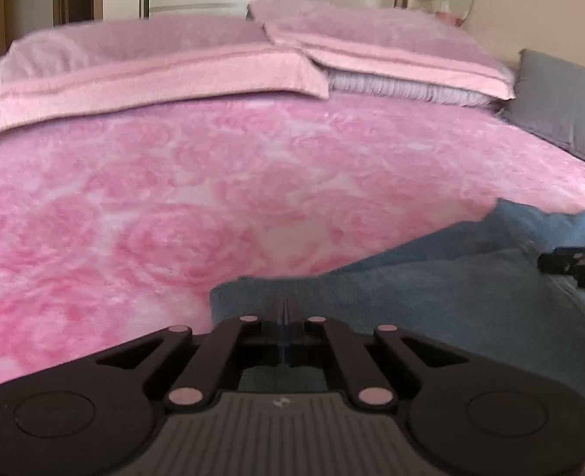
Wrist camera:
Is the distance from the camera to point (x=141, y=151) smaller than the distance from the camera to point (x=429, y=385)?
no
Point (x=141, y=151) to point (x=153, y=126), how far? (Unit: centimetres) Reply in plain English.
9.5 cm or so.
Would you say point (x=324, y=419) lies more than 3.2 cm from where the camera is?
yes
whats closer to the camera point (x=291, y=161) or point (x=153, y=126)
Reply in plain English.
Point (x=291, y=161) is closer to the camera.
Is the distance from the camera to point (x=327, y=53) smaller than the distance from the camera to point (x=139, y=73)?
no
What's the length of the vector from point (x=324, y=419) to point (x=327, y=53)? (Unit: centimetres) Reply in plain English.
Straight line: 66.4 cm.
